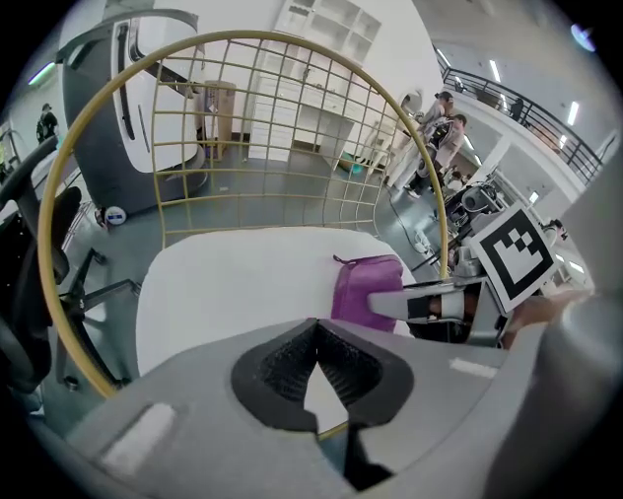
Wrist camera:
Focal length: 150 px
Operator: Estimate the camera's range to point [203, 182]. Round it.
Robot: Point [203, 182] sits about 77 cm away.
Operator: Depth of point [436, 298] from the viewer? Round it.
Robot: 11 cm, roughly.
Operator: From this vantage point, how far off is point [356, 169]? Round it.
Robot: It's about 177 cm away.
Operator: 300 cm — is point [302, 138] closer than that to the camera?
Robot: yep
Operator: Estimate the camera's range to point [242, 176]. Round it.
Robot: It's 105 cm away.
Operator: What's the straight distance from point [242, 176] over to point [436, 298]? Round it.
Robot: About 131 cm, straight-line.
